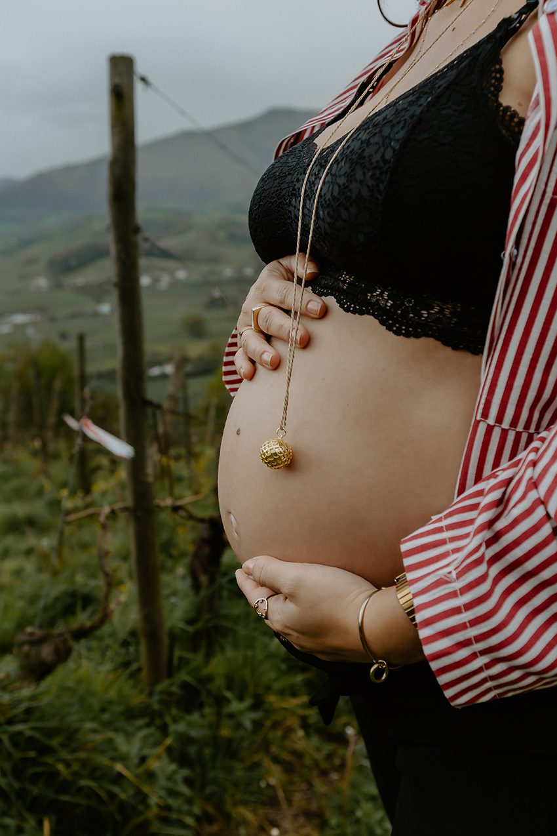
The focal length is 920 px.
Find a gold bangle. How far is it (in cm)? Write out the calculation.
Position in the image: (377, 663)
Edges: (370, 592), (378, 684)
Size in pixels = √((378 − 370)² + (684 − 592)²) = 92 px
Real size ≈ 7.8 cm
Depth = focal length × real size ÷ size in pixels = 920 × 7.8 ÷ 92 = 78.0 cm
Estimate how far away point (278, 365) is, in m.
0.949
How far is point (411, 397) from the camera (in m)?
0.820
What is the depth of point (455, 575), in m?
0.731
